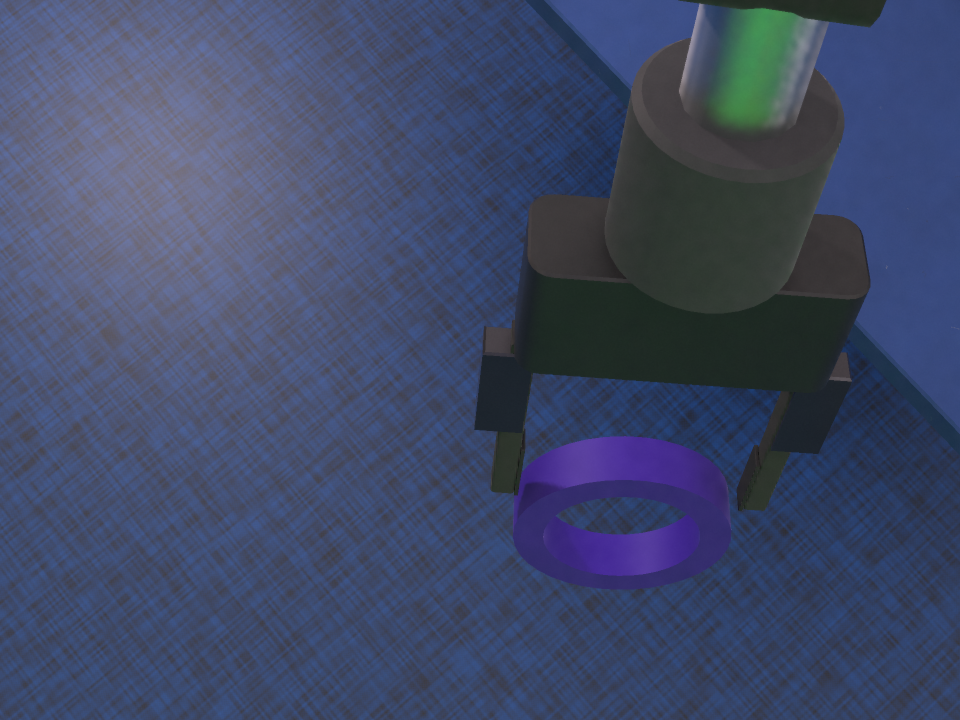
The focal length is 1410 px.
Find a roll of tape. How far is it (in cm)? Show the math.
Pixel: (622, 477)
Endpoints: (513, 513), (729, 513)
Apparent size = 729 - 513 = 216 px
Physical size: about 10.2 cm
Distance from the camera = focal length * physical size / apparent size = 1410 * 10.2 / 216 = 66.6 cm
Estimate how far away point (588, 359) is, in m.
0.555
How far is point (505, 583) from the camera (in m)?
1.492
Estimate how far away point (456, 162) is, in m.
1.609
